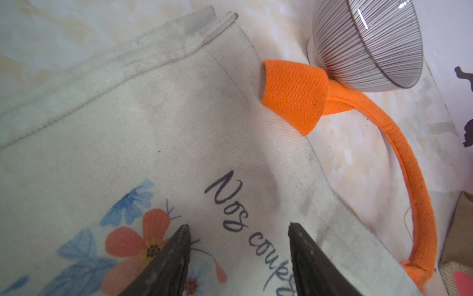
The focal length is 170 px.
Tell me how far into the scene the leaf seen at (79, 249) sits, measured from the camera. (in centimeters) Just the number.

7.2

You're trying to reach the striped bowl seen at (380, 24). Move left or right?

right

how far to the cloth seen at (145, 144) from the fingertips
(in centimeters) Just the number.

7.0

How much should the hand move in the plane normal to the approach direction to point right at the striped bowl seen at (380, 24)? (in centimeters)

right: 13.9 and up: 11.1

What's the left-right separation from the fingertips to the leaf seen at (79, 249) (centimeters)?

left: 7.0

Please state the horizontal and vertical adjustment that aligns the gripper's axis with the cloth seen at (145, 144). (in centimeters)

left: 4.8 and up: 4.8

